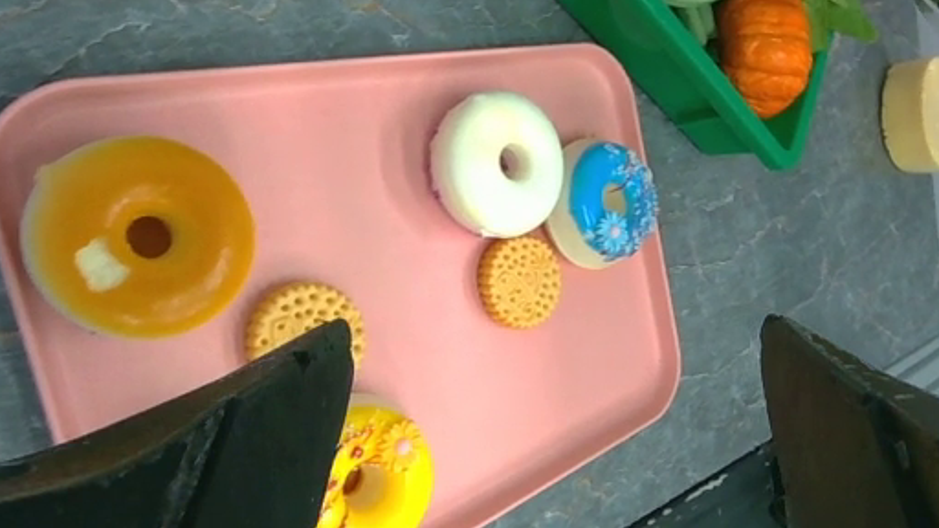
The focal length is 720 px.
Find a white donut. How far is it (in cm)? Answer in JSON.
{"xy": [496, 160], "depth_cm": 32.8}
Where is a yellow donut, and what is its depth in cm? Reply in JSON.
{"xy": [375, 483], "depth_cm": 29.0}
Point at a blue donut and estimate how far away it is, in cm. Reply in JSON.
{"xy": [611, 204], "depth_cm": 38.6}
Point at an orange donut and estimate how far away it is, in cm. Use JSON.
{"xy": [138, 237], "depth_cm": 23.5}
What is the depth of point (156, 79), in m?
0.254
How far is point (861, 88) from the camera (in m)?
0.643
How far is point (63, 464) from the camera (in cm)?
7.6
